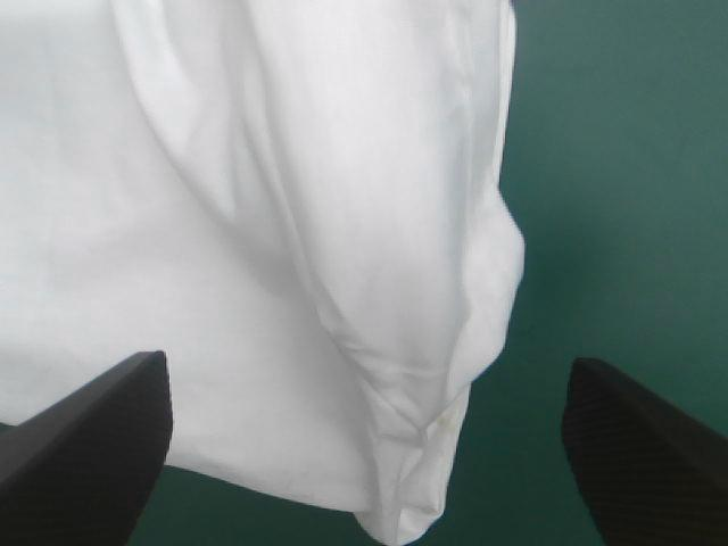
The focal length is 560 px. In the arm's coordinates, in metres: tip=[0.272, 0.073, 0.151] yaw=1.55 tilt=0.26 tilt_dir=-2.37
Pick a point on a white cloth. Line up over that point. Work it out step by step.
White cloth: pixel (248, 187)
Spot straight below the gripper: (388, 347)
Offset right in the image ≈ -0.043 m
Offset up in the image ≈ 0.041 m
Image right, in the arm's axes = (cos(yaw), sin(yaw)) = (cos(1.55), sin(1.55)) = (0.021, 1.000)
Image up, in the arm's axes = (-sin(yaw), cos(yaw)) = (-1.000, 0.021)
Move = offset right × image right + offset up × image up = -0.043 × (0.021, 1.000) + 0.041 × (-1.000, 0.021) = (-0.042, -0.042) m
Goal = tip + move = (0.272, 0.073) + (-0.042, -0.042) = (0.230, 0.031) m
Length of the move = √((-0.042)² + (-0.042)²) = 0.059 m
Lined up to begin with (within 0.02 m)? 0.059 ≥ 0.02, so no
